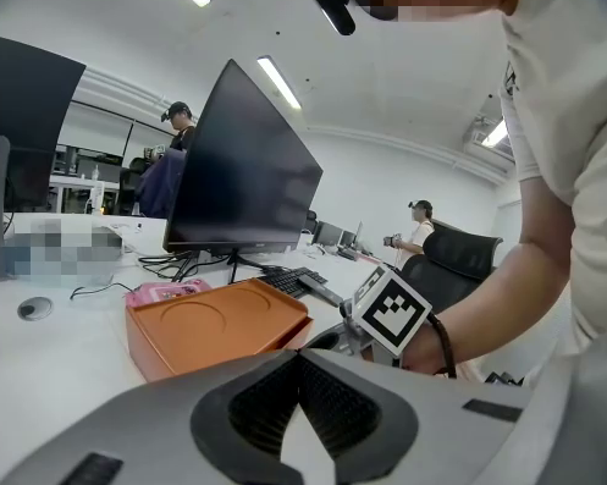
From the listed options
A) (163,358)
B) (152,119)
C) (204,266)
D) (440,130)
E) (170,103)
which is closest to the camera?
(163,358)

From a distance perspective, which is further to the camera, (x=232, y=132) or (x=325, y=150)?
(x=325, y=150)

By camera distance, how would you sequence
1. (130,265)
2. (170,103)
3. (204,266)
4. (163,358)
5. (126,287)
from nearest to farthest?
(163,358), (126,287), (130,265), (204,266), (170,103)

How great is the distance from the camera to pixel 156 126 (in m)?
2.416

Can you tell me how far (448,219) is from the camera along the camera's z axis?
2.943m

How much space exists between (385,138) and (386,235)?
1764mm

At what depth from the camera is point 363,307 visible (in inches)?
6.87

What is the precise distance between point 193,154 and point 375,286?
340 mm

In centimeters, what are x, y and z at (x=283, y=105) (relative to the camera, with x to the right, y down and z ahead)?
(-40.4, -302.8, 358.3)

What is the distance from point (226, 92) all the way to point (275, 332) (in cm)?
41.5

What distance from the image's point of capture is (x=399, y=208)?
3.237 meters

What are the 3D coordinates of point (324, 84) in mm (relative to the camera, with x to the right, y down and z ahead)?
(392, -2852, 2799)

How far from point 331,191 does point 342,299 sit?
130.37 inches

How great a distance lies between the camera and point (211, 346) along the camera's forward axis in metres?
0.173

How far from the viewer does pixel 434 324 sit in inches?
6.88

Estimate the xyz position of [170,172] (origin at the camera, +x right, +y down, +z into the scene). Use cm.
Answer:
(-81.7, -44.6, 96.2)

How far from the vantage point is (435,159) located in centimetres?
297.9

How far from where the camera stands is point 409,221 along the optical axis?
3181 mm

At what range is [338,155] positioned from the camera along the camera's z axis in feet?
11.795

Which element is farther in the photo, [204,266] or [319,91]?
[319,91]

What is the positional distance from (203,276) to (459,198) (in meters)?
4.098

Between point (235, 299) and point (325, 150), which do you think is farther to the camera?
point (325, 150)

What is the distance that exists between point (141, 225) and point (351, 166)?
3.615m
